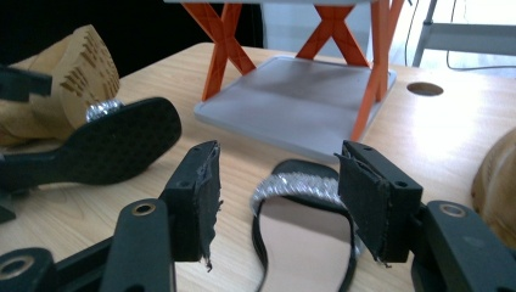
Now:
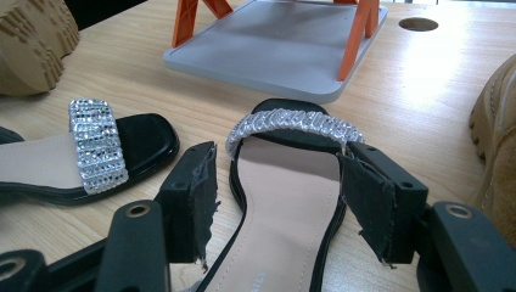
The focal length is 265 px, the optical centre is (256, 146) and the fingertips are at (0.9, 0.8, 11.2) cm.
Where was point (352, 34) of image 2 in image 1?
[365, 97]
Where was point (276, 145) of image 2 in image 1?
[294, 204]
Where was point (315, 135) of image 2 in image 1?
[329, 200]
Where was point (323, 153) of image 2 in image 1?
[336, 215]
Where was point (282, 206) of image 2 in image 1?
[299, 264]
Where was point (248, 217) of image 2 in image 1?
[270, 273]
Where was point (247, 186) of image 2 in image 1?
[269, 243]
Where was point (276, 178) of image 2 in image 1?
[294, 236]
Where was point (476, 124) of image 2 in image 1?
[476, 194]
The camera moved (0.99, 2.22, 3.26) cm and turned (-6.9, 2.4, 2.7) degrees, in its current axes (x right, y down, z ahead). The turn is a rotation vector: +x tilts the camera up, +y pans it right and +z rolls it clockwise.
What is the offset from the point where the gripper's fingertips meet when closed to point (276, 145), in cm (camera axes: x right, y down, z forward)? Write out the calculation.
Same point in image 1: (294, 204)
Lens distortion: small
With the camera's turn undone = (294, 204) rotated by (6.9, -2.4, -2.7) degrees = (284, 170)
Parallax in y = 170 - 145 = 25 px
Pixels from centre = 170 - 146 = 24 px
Depth = (focal length * move down - pixels from centre * move ahead) / parallax = (265 * 2.22 - 24 * 3.26) / 25 = (588.3 - 78.24) / 25 = 510.06 / 25 = 20.4 cm
Right of the camera = (x - centre x) * depth / focal length = (276 - 256) * 20.4 / 265 = 1.5 cm
Down from the camera = (y - centre y) * depth / focal length = (145 - 146) * 20.4 / 265 = -0.1 cm
Offset = (right, down, depth) - fingertips = (1.5, -0.1, 20.4) - (0.9, 0.8, 11.2) = (0.6, -0.9, 9.2) cm
Would the fingertips close on that exact spot? no
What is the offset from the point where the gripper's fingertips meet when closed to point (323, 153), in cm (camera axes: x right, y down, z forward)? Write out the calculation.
Same point in image 1: (336, 215)
Lens distortion: small
With the camera's turn undone = (336, 215) rotated by (6.9, -2.4, -2.7) degrees = (325, 178)
Parallax in y = 178 - 153 = 25 px
Pixels from centre = 178 - 146 = 32 px
Depth = (focal length * move down - pixels from centre * move ahead) / parallax = (265 * 2.22 - 32 * 3.26) / 25 = (588.3 - 104.32) / 25 = 483.98 / 25 = 19.4 cm
Right of the camera = (x - centre x) * depth / focal length = (323 - 256) * 19.4 / 265 = 4.9 cm
Down from the camera = (y - centre y) * depth / focal length = (153 - 146) * 19.4 / 265 = 0.5 cm
Offset = (right, down, depth) - fingertips = (4.9, 0.5, 19.4) - (0.9, 0.8, 11.2) = (4.0, -0.3, 8.2) cm
Would the fingertips close on that exact spot? no
